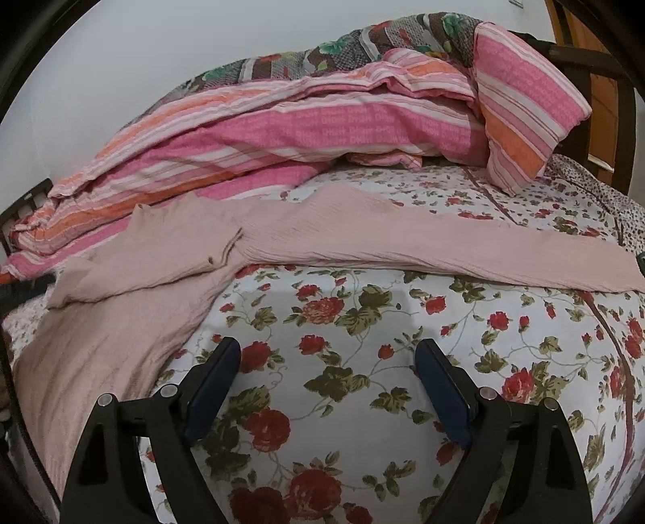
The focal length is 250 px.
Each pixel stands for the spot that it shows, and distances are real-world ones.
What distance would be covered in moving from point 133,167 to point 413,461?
56.5 centimetres

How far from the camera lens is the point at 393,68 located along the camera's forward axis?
29.0 centimetres

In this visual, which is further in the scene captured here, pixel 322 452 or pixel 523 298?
pixel 523 298

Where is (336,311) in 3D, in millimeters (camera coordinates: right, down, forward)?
(5, 20, 134)

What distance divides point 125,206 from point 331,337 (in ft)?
1.756

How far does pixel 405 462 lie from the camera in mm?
66

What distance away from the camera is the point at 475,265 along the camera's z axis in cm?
14.3

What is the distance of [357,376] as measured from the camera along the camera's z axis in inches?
3.94

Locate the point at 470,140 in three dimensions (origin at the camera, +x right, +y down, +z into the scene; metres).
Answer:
(0.241, -0.226, 0.324)

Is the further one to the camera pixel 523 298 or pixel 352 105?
pixel 352 105

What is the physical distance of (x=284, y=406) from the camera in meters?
0.092

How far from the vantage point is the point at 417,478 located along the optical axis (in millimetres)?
60

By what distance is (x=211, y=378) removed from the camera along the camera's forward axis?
78mm

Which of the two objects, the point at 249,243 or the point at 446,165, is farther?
the point at 446,165

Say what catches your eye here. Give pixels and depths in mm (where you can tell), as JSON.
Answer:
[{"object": "pale wall", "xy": [121, 60]}, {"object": "pink garment", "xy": [282, 246], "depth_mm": 193}]

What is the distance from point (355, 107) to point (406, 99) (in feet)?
0.274

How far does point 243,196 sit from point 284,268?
22.5cm

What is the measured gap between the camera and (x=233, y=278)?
0.179 meters
